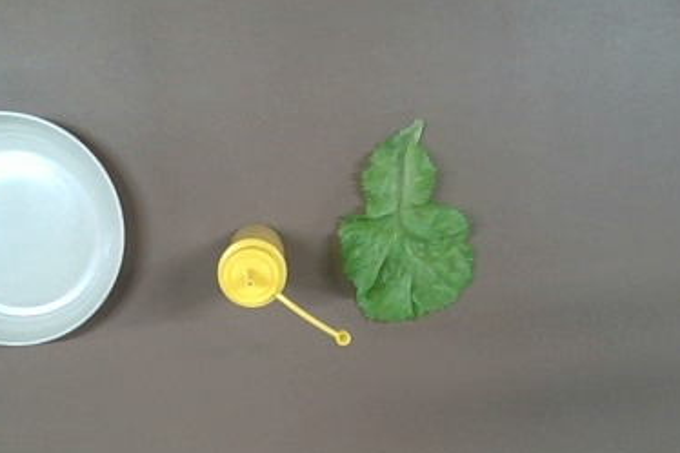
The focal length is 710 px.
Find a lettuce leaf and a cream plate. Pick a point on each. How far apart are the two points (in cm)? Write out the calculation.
Lettuce leaf: at (408, 255), depth: about 61.0 cm
Cream plate: at (4, 215), depth: about 60.8 cm
Offset across the image: about 35.1 cm
Depth offset = 61.0 - 60.8 = 0.2 cm
Distance = sqrt(offset across the image^2 + depth offset^2) = sqrt(35.1^2 + 0.2^2) = 35.1 cm
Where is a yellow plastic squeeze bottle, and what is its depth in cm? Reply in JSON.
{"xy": [251, 270], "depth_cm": 47.2}
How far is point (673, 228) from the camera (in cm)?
61.8
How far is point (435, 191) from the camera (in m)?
0.612
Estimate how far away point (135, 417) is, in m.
0.654
